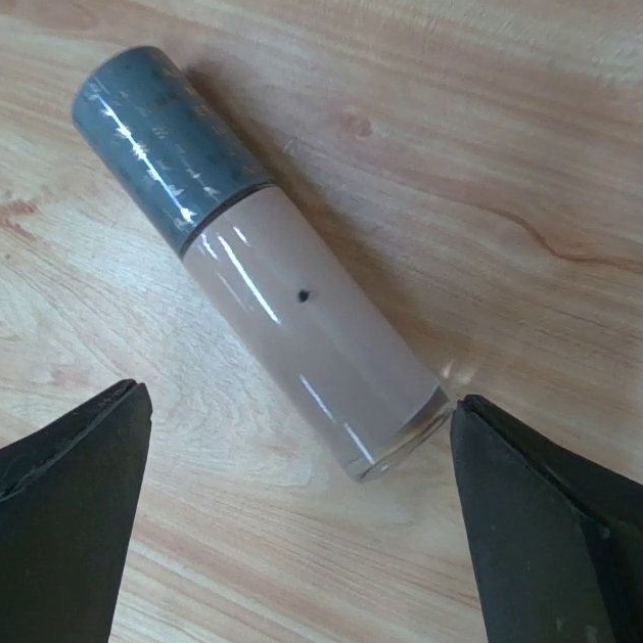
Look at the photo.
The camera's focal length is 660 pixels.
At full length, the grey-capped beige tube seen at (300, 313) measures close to 5 inches.
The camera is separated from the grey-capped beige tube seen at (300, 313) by 6 inches.
